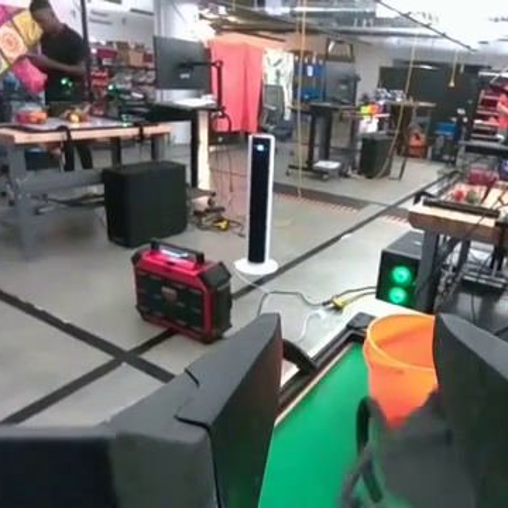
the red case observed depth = 7.3 ft
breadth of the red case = 1.8 ft
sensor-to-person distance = 12.3 ft
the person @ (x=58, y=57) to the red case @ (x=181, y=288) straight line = 9.2 ft
